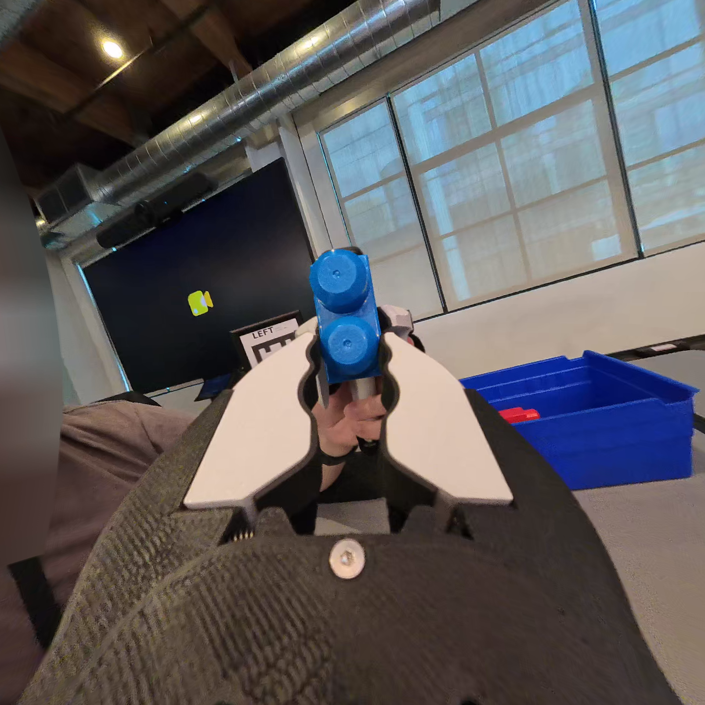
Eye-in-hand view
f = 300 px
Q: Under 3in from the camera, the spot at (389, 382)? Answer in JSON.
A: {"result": false}
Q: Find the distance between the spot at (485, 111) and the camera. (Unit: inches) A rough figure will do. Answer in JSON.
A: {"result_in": 99}
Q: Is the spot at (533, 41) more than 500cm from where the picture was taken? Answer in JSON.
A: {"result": false}
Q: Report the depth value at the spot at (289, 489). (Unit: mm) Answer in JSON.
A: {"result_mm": 69}
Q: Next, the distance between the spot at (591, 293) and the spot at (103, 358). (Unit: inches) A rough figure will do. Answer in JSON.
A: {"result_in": 203}
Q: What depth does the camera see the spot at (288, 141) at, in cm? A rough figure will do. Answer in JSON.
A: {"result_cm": 263}
